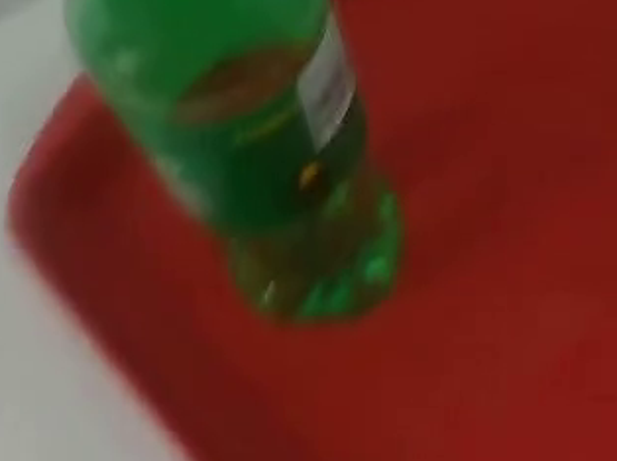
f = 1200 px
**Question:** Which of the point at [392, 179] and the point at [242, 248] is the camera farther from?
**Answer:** the point at [392, 179]

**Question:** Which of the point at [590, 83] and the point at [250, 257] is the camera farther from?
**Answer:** the point at [590, 83]

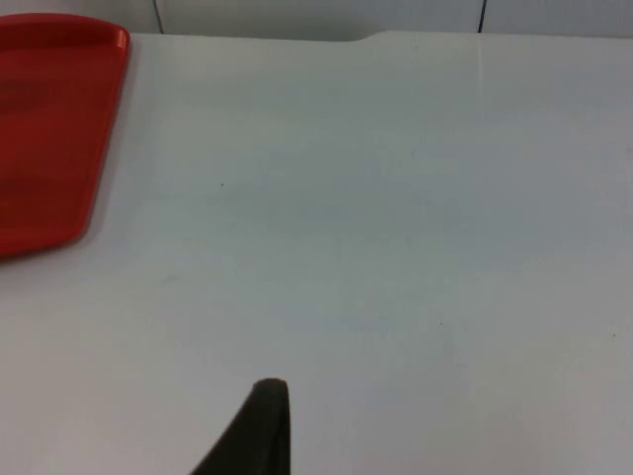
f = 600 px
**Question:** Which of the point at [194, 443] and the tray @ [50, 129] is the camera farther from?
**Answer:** the tray @ [50, 129]

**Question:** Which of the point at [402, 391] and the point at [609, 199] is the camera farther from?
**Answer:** the point at [609, 199]

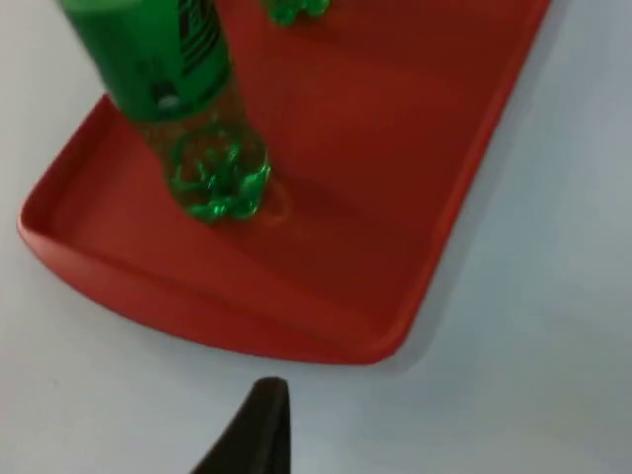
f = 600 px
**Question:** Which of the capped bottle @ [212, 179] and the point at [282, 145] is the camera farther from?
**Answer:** the point at [282, 145]

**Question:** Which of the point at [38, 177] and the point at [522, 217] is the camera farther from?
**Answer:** the point at [38, 177]

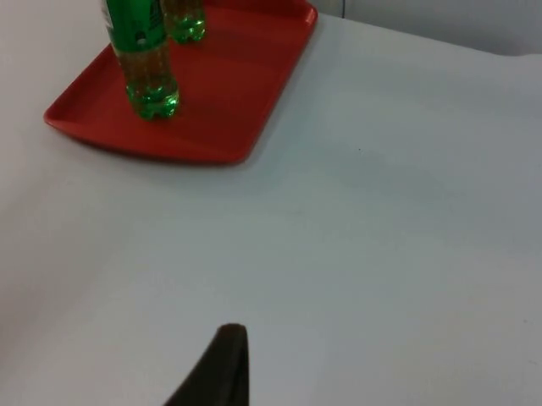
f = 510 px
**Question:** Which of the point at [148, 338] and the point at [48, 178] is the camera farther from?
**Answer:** the point at [48, 178]

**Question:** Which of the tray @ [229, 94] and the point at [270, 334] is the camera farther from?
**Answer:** the tray @ [229, 94]

